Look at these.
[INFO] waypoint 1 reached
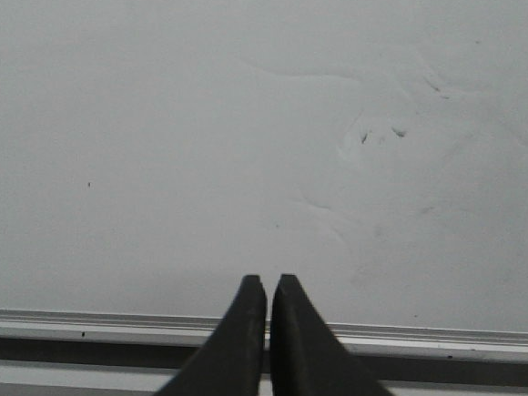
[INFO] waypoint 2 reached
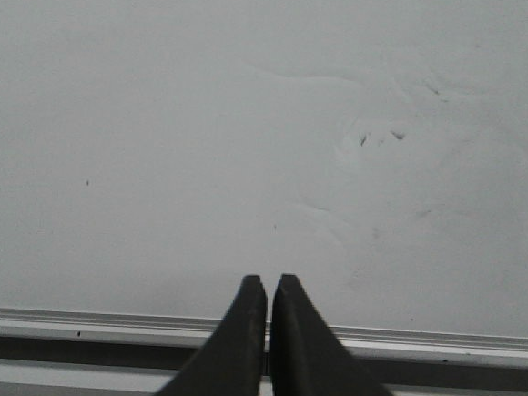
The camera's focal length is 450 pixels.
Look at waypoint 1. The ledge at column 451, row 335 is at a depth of 10 inches.
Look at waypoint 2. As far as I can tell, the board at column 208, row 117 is 9 inches from the camera.
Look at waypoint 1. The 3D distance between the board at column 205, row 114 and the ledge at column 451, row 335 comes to 7 inches.
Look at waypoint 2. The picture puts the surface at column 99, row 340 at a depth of 11 inches.
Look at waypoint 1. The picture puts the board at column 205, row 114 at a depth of 9 inches.
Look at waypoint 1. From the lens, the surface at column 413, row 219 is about 9 inches away.
